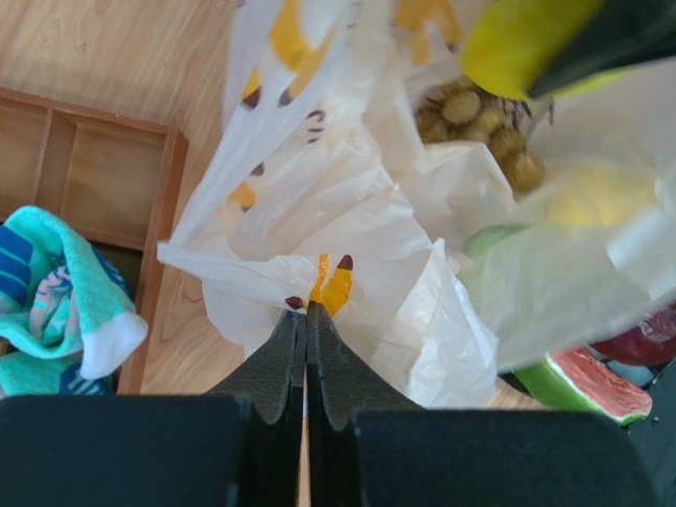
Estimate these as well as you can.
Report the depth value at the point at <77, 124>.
About 0.345m.
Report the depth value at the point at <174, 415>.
About 0.032m.
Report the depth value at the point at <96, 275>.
About 0.267m.
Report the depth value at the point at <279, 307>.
About 0.154m.
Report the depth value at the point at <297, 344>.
About 0.108m.
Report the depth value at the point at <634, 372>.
About 0.399m.
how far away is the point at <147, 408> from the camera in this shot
0.032m, roughly.
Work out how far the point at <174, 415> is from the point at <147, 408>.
Roughly 0.002m in a straight line.
